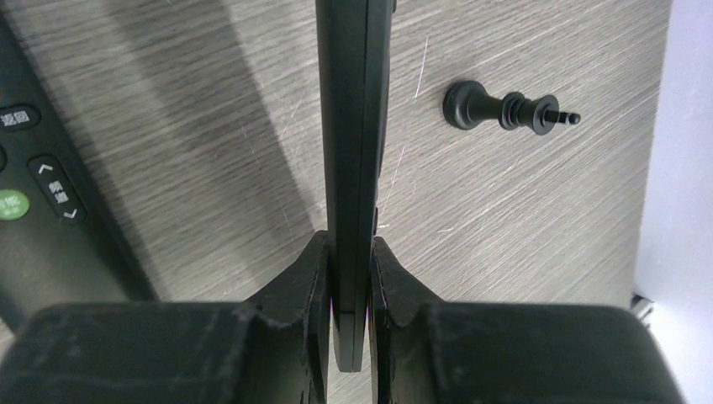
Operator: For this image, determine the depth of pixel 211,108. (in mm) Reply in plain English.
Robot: Looking through the camera, pixel 211,108 is about 136 millimeters away.
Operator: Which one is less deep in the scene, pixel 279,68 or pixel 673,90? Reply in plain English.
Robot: Between pixel 279,68 and pixel 673,90, the one more in the foreground is pixel 279,68.
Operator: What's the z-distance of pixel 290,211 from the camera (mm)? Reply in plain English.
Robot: From where the picture was taken, pixel 290,211 is about 166 millimeters away.
